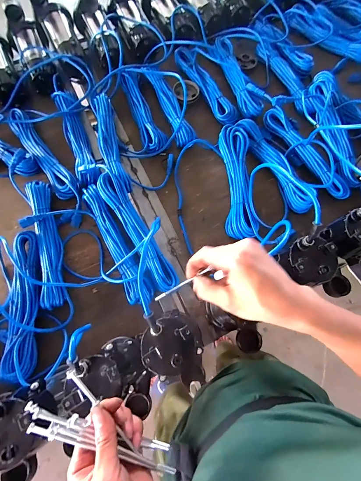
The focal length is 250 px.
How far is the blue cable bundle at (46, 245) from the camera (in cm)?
63.4
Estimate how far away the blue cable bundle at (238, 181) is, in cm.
72.2
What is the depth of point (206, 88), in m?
0.824
